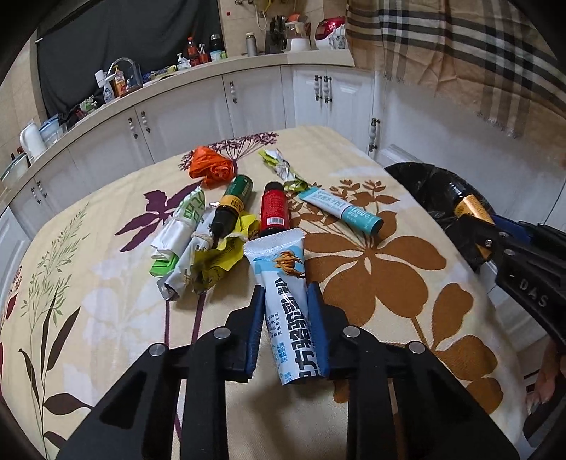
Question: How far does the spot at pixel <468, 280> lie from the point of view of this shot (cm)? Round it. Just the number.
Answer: 13

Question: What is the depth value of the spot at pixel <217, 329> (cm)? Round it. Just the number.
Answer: 8

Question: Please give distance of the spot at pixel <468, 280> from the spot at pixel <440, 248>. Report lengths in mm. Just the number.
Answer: 40

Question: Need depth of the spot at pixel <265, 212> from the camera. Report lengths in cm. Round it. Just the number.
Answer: 17

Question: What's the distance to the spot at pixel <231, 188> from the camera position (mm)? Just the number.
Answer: 200

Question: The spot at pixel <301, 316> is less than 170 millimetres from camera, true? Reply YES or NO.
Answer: YES

